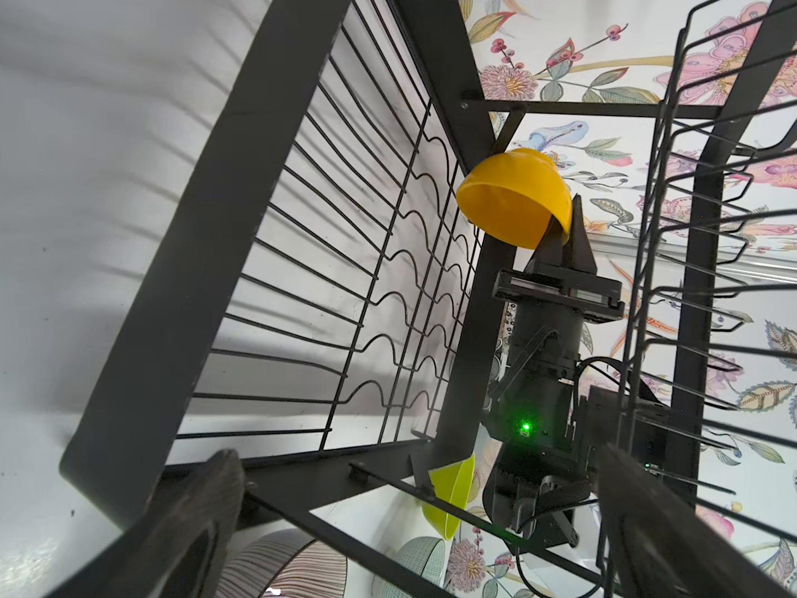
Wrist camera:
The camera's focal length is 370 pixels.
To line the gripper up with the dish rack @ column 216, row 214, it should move 7 centimeters left and 4 centimeters up.
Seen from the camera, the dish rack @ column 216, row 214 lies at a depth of 14 centimeters.
